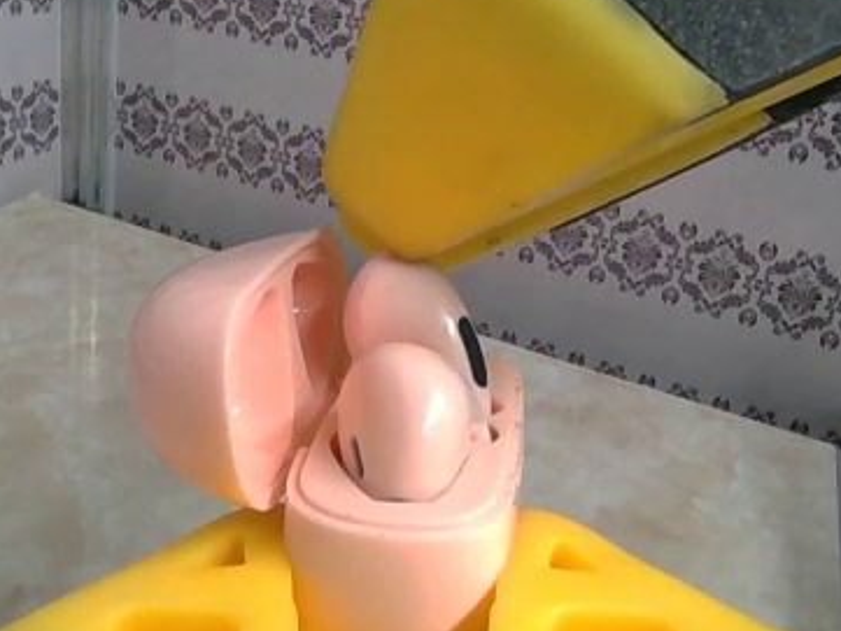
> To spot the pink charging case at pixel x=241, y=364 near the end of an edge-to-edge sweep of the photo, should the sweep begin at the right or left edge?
Right
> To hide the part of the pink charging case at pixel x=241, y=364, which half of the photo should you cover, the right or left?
Left
